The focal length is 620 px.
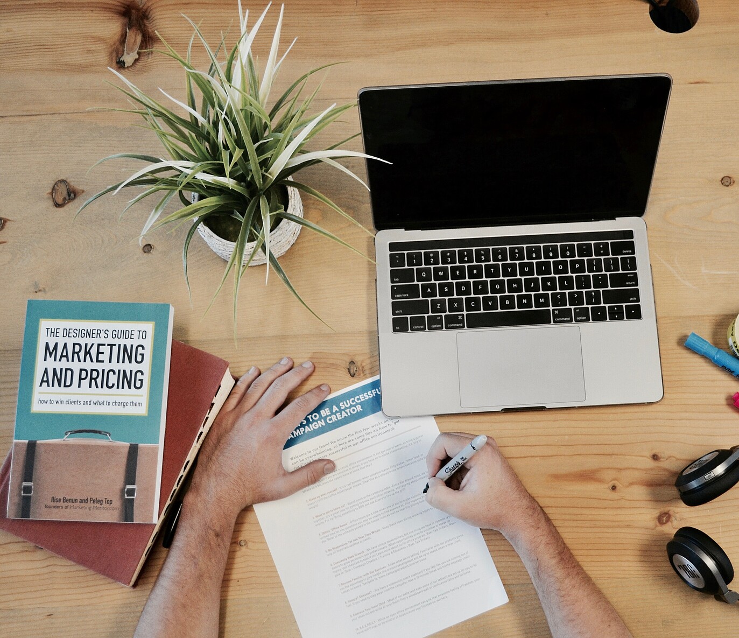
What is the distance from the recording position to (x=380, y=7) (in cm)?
103

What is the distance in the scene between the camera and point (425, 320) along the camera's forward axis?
90 cm

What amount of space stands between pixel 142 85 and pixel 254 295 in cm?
40

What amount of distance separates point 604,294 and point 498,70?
15.9 inches

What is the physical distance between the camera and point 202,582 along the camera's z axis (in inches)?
32.8

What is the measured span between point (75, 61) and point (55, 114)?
0.10 meters

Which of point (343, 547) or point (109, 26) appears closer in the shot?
point (343, 547)

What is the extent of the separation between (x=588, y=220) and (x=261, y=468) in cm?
60

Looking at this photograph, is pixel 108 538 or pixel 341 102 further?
pixel 341 102

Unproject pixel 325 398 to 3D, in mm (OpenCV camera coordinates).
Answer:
(-65, 118, 920)

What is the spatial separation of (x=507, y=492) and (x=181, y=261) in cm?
59

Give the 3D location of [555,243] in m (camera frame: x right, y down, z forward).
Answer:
(0.27, -0.11, 0.91)

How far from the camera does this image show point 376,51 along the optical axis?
40.1 inches

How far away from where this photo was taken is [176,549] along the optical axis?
33.7 inches

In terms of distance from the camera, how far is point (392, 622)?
2.77 ft

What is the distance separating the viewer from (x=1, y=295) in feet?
3.16

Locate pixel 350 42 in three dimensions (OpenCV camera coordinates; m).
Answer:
(-0.03, -0.45, 1.02)

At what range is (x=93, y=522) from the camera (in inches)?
33.4

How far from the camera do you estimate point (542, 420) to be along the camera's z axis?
90cm

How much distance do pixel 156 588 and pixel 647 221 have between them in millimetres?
889
